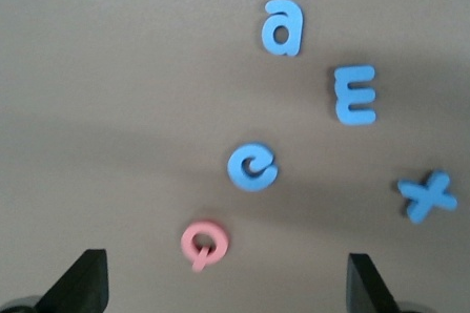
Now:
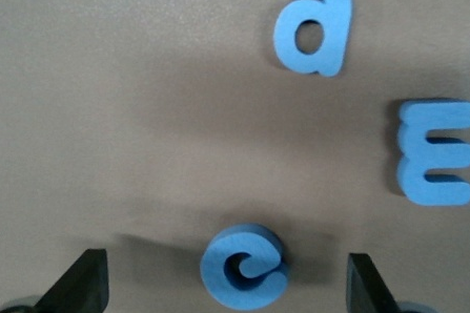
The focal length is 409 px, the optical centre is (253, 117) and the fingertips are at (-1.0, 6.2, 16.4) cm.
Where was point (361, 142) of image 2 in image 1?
[314, 91]
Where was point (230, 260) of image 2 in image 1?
[244, 161]
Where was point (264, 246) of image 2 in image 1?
[263, 152]
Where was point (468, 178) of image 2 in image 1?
[372, 107]
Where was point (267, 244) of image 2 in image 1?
[265, 151]
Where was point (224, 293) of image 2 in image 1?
[242, 182]
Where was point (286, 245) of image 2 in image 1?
[275, 152]
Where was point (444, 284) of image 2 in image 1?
[366, 170]
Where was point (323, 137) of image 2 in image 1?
[292, 89]
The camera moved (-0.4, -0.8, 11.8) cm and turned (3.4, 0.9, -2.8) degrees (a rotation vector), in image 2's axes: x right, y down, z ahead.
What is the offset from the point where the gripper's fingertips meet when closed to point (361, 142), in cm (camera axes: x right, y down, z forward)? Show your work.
Same point in image 1: (314, 91)
Lens distortion: small
Corrected for the turn = (314, 91) rotated by (-3.4, -0.9, 2.8) degrees = (308, 118)
Parallax in x = 308 - 361 = -53 px
Pixels from centre = 308 - 253 = 55 px
Depth = (focal length * move right - pixels from centre * move ahead) / parallax = (409 * (-0.4) - 55 * 11.8) / (-53) = (-163.6 - 649) / (-53) = -812.6 / (-53) = 15.3 cm
Right of the camera = (x - centre x) * depth / focal length = (361 - 253) * 15.3 / 409 = 4.0 cm
Down from the camera = (y - centre y) * depth / focal length = (142 - 117) * 15.3 / 409 = 0.9 cm
From the fingertips = (right, down, depth) - fingertips = (4.0, 0.9, 15.3) - (-1.0, 6.2, 16.4) = (5.0, -5.3, -1.1) cm
Between the fingers? no
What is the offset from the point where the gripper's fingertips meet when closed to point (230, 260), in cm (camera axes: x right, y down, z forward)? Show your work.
Same point in image 1: (244, 161)
Lens distortion: small
Corrected for the turn = (244, 161) rotated by (-3.4, -0.9, 2.8) degrees = (235, 185)
Parallax in y = 185 - 260 = -75 px
Pixels from centre = 185 - 117 = 68 px
Depth = (focal length * move down - pixels from centre * move ahead) / parallax = (409 * (-0.8) - 68 * 11.8) / (-75) = (-327.2 - 802.4) / (-75) = -1129.6 / (-75) = 15.1 cm
Right of the camera = (x - centre x) * depth / focal length = (230 - 253) * 15.1 / 409 = -0.8 cm
Down from the camera = (y - centre y) * depth / focal length = (260 - 117) * 15.1 / 409 = 5.3 cm
From the fingertips = (right, down, depth) - fingertips = (-0.8, 5.3, 15.1) - (-1.0, 6.2, 16.4) = (0.2, -0.9, -1.3) cm
Between the fingers? maybe
